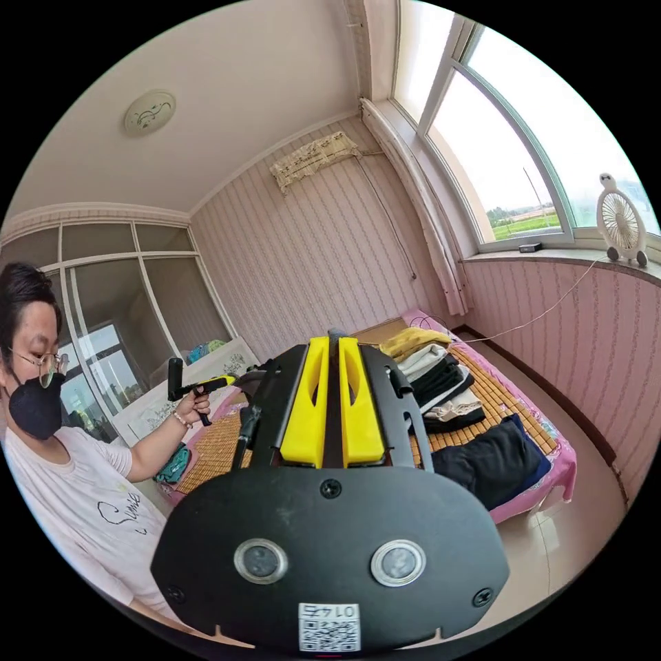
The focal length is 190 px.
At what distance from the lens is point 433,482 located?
0.138 feet

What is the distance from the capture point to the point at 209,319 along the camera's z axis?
2.294 m

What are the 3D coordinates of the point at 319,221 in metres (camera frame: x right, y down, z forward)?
(-0.137, -1.236, 1.854)

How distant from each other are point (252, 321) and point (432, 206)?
2341 mm

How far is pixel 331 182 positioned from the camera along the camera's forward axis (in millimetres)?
1698

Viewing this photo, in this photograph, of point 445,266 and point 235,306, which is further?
point 235,306

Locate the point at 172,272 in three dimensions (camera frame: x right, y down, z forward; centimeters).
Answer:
(-211.8, -85.7, 196.1)

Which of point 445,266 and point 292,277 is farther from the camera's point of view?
point 292,277

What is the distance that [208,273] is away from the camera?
2223 mm

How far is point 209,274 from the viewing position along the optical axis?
222.4cm

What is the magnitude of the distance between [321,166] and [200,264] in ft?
6.544

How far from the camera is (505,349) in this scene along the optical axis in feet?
3.795

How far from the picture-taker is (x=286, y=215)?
1.884 metres

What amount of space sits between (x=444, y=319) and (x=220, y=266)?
110.01 inches

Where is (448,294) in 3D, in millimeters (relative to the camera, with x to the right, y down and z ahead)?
(1167, -425, 1698)

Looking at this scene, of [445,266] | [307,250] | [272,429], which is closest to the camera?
[272,429]

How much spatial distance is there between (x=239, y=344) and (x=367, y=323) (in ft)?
5.220

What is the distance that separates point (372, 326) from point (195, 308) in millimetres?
2335

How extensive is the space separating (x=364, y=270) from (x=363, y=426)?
2036mm

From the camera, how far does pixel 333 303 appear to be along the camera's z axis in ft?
6.859

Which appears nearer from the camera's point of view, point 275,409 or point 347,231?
point 275,409

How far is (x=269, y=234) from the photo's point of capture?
1.972 metres

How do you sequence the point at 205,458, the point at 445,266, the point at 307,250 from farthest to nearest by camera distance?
the point at 307,250 → the point at 445,266 → the point at 205,458
